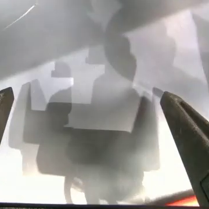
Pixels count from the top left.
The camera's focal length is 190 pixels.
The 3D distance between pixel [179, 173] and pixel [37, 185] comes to 4.0 in.
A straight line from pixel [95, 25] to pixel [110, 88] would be 2.2 in long.
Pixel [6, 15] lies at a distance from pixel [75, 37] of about 2.7 in.
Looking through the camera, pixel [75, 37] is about 6.2 in away.
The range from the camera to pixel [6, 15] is 6.3 in.
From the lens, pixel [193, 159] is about 4.0 in away.
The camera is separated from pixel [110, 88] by 5.9 in.
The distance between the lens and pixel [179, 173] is 5.4 in.
